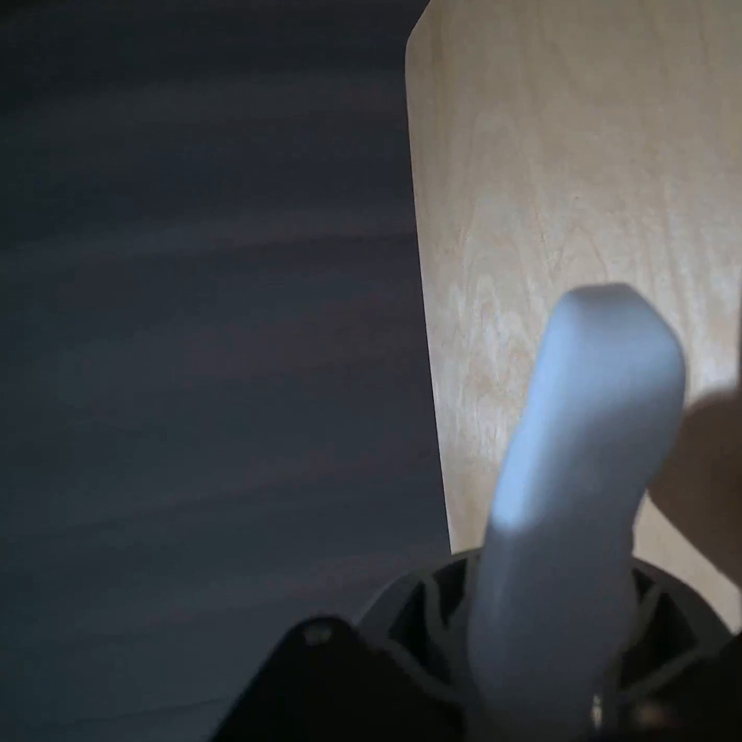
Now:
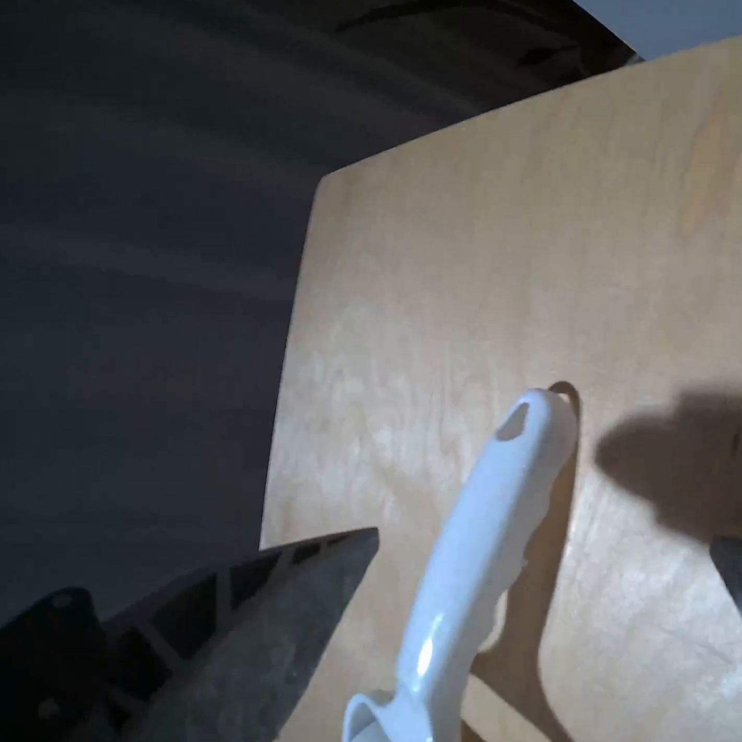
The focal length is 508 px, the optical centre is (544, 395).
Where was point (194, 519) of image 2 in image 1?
[395, 468]
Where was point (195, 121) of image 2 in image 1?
[283, 62]
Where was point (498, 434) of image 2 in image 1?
moved
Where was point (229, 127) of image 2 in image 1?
[320, 58]
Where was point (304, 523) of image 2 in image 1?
[488, 511]
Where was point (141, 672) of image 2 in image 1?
on the gripper
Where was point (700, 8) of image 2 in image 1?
out of view
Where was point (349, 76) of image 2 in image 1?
out of view
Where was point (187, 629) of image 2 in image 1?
on the gripper
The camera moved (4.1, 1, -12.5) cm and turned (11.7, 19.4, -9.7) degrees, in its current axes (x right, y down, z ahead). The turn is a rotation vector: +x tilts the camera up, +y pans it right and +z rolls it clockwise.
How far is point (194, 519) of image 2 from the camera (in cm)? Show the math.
In image 1: (395, 468)
Lens distortion: too large to triangulate
Estimated depth ≈ 95.8 cm
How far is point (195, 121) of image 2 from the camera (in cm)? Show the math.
In image 1: (283, 62)
Lens distortion: too large to triangulate
Estimated depth ≈ 77.4 cm
